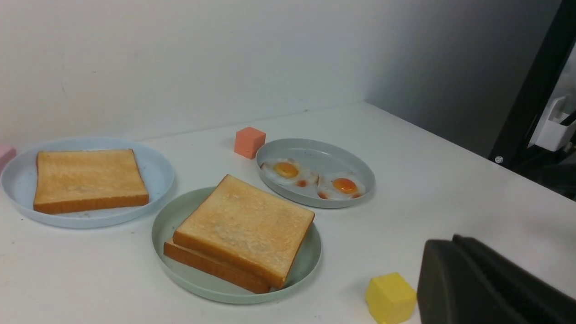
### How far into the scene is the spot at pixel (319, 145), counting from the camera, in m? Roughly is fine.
about 0.71 m

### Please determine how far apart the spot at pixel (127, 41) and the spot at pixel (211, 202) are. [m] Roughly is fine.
about 0.27 m

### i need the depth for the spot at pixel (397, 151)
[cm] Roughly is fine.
about 80 cm

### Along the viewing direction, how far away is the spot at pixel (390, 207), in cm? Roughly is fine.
about 61 cm

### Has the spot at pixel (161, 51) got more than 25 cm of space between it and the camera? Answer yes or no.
yes

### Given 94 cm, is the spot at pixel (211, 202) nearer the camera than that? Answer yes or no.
yes

